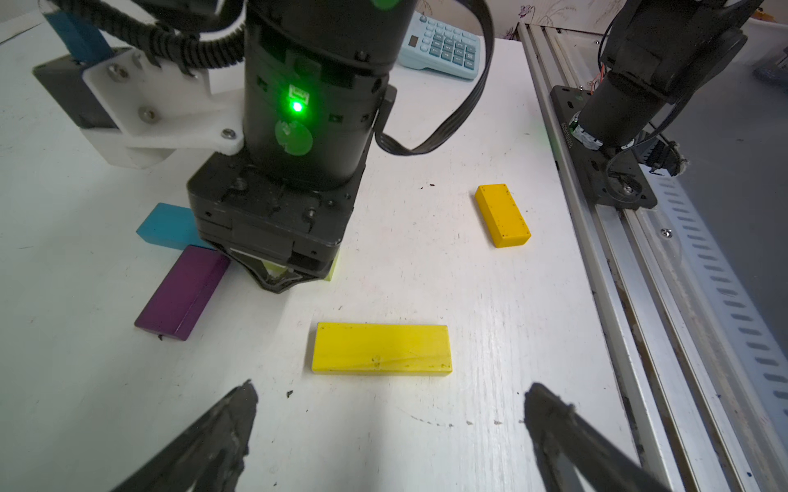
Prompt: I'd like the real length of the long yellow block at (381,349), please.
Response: Approximately 9.0 cm.

